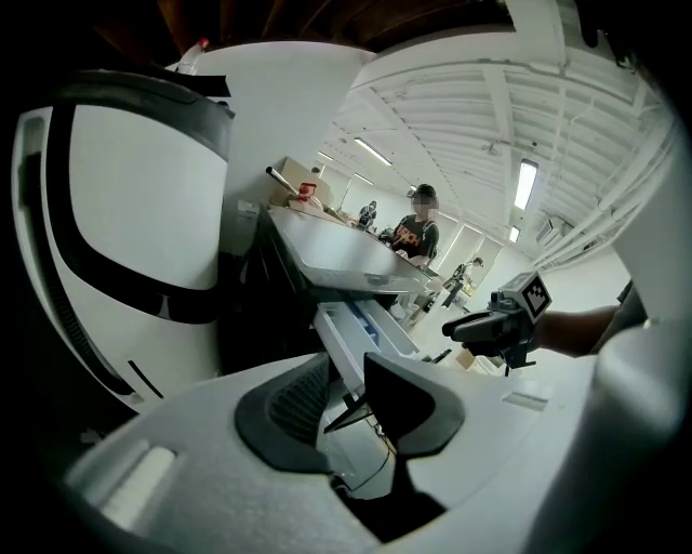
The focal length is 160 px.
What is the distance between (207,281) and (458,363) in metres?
3.134

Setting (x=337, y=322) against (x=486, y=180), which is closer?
(x=337, y=322)

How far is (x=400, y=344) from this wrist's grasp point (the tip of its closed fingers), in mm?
212

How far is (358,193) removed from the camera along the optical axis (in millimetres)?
5999

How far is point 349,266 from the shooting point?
348mm

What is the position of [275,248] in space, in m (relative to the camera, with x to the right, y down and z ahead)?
(-0.157, -0.058, 0.344)

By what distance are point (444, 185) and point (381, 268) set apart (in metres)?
4.982

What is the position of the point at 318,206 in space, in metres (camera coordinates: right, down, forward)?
(-0.183, -0.457, 1.037)

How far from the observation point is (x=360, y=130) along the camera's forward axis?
306.0cm

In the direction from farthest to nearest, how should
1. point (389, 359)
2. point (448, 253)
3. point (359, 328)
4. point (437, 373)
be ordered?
point (448, 253), point (359, 328), point (389, 359), point (437, 373)

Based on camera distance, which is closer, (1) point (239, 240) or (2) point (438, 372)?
(2) point (438, 372)

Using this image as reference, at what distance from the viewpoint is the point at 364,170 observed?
5.288 meters

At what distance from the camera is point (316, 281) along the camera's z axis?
0.236 m

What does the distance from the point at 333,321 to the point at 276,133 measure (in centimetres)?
160.9

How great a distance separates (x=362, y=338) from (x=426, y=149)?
3.918m

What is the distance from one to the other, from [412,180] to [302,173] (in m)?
4.872

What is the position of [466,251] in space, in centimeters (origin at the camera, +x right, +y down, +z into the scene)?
(436.5, -82.6, 509.7)

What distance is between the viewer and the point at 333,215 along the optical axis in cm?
152.9

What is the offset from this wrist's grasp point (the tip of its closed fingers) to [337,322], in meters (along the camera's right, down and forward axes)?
(-0.022, 0.032, 0.168)

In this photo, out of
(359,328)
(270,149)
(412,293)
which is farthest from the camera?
(270,149)

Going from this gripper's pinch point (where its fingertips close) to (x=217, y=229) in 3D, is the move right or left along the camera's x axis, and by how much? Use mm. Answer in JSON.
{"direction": "left", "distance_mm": 313}

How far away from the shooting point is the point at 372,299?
353mm

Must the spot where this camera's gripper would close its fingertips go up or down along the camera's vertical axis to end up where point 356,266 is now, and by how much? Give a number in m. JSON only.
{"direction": "up", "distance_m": 0.071}

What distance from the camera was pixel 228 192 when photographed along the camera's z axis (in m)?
1.142

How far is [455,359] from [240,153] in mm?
3764

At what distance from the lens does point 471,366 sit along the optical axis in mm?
1840

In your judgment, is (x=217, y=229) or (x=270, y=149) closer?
(x=217, y=229)
